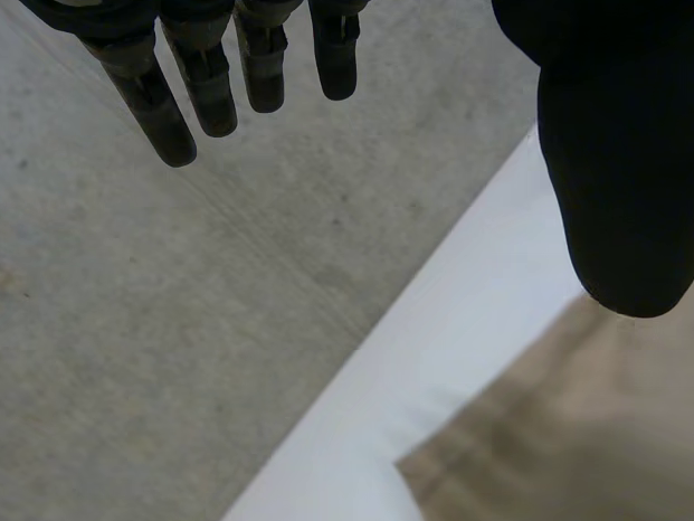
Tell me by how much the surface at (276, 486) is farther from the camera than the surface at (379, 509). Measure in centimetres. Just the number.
17.9
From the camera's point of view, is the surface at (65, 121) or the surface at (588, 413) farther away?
surface at (65, 121)
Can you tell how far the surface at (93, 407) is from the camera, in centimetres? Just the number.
54.4
